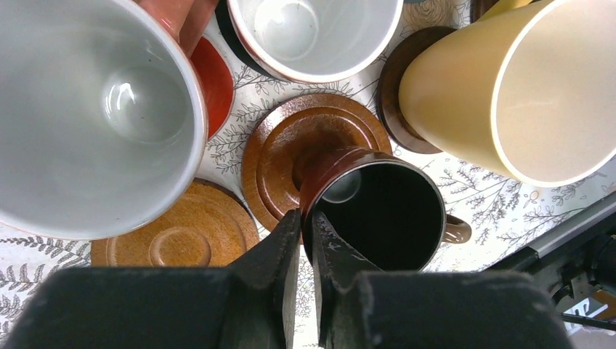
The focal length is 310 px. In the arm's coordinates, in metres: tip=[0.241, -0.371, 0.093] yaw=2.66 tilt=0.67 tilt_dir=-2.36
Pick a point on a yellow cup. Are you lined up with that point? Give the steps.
Yellow cup: pixel (492, 91)
Where the gripper would land if lowered vertically: (304, 217)
Offset right in the image ~ 0.069 m
Offset up in the image ~ 0.058 m
Image right, in the arm's axes = (cos(yaw), sin(yaw)) = (cos(2.66), sin(2.66)) = (-0.886, 0.463)
Image up, in the arm's axes = (-sin(yaw), cos(yaw)) = (-0.463, -0.886)
Move = offset right * image right + offset up * image up = 0.069 * (-0.886, 0.463) + 0.058 * (-0.463, -0.886) = (-0.088, -0.019) m
Goal = tip + move = (0.241, -0.371) + (-0.088, -0.019) = (0.153, -0.390) m
Distance to move = sqrt((-0.088)**2 + (-0.019)**2) = 0.090 m
Lined up (within 0.02 m)? 0.090 >= 0.02, so no
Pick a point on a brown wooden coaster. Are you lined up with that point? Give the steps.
Brown wooden coaster: pixel (319, 123)
Where the gripper would land if lowered vertically: (304, 217)
Offset right in the image ~ 0.027 m
Offset up in the image ~ 0.039 m
Image right, in the arm's axes = (cos(yaw), sin(yaw)) = (cos(2.66), sin(2.66)) = (-0.886, 0.463)
Image up, in the arm's axes = (-sin(yaw), cos(yaw)) = (-0.463, -0.886)
Move = offset right * image right + offset up * image up = 0.027 * (-0.886, 0.463) + 0.039 * (-0.463, -0.886) = (-0.042, -0.022) m
Goal = tip + move = (0.241, -0.371) + (-0.042, -0.022) = (0.199, -0.393) m
Distance to move = sqrt((-0.042)**2 + (-0.022)**2) = 0.047 m
Lined up (within 0.02 m)? 0.047 >= 0.02, so no
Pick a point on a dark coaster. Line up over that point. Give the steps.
Dark coaster: pixel (413, 45)
Where the gripper would land if lowered vertically: (304, 217)
Offset right in the image ~ 0.093 m
Offset up in the image ~ 0.092 m
Image right, in the arm's axes = (cos(yaw), sin(yaw)) = (cos(2.66), sin(2.66)) = (-0.886, 0.463)
Image up, in the arm's axes = (-sin(yaw), cos(yaw)) = (-0.463, -0.886)
Move = offset right * image right + offset up * image up = 0.093 * (-0.886, 0.463) + 0.092 * (-0.463, -0.886) = (-0.125, -0.038) m
Goal = tip + move = (0.241, -0.371) + (-0.125, -0.038) = (0.116, -0.409) m
Distance to move = sqrt((-0.125)**2 + (-0.038)**2) = 0.131 m
Lined up before moving (within 0.02 m)? 0.131 >= 0.02, so no
